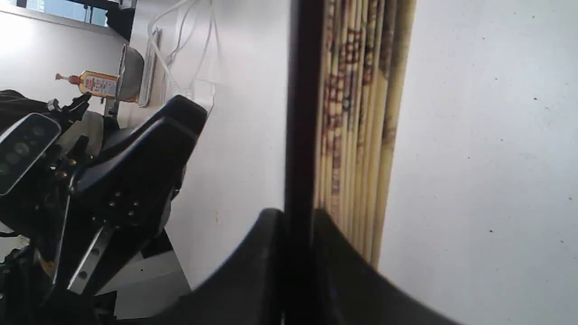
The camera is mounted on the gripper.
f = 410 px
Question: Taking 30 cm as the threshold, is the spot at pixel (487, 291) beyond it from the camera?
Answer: nope

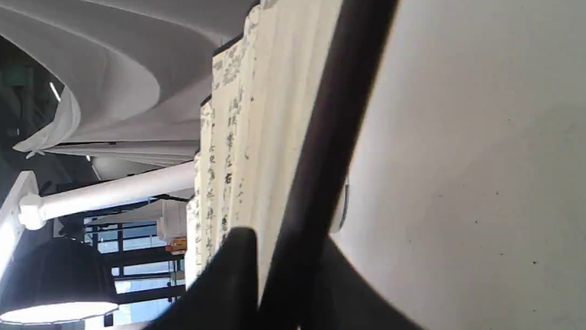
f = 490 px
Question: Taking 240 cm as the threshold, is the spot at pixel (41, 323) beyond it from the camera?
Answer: yep

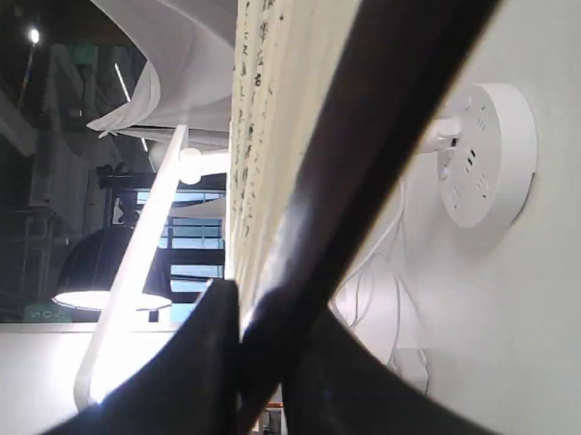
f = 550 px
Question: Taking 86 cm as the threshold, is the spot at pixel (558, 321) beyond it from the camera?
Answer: nope

